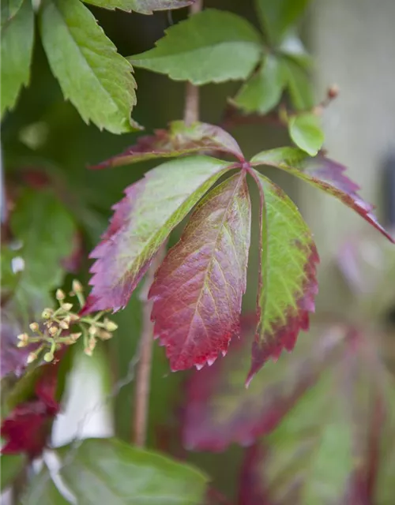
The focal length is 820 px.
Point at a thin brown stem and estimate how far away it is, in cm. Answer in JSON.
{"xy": [145, 357], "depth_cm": 38.8}
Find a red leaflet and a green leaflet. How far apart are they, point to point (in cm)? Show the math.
Red leaflet: pixel (204, 279), depth ≈ 27.9 cm
Green leaflet: pixel (282, 275), depth ≈ 29.2 cm
Offset in the image plane ≈ 2.8 cm
Depth offset = 29.2 − 27.9 = 1.3 cm
Distance = √(offset in the image plane² + depth offset²) = √(2.8² + 1.3²) = 3.1 cm
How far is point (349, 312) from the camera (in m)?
0.444
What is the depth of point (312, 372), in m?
0.415
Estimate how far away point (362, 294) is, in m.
0.438
